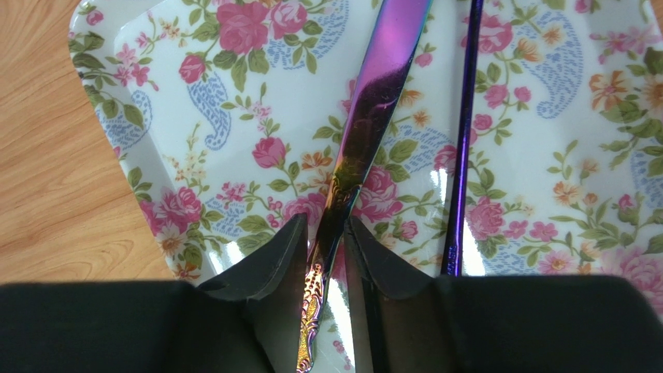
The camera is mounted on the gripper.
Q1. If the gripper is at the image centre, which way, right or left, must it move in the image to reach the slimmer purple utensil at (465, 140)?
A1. right

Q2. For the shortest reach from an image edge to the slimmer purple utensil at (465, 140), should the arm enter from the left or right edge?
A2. right

